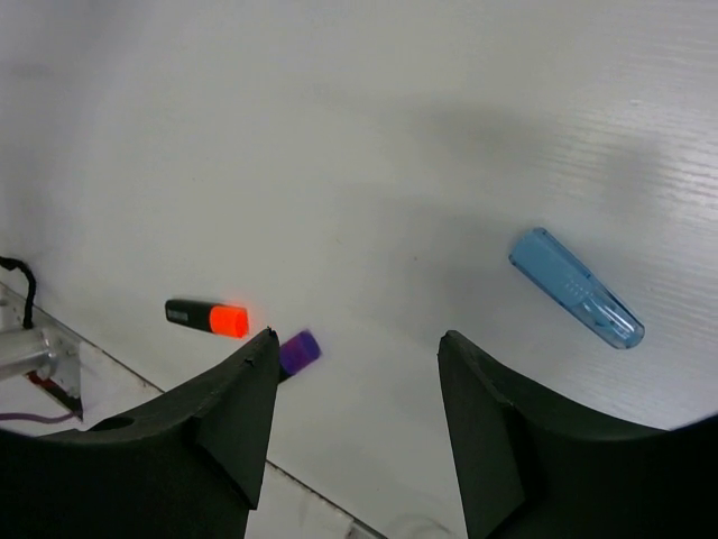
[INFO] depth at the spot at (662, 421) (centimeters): 24.6
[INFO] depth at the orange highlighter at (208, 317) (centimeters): 40.4
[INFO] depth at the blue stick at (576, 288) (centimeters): 24.5
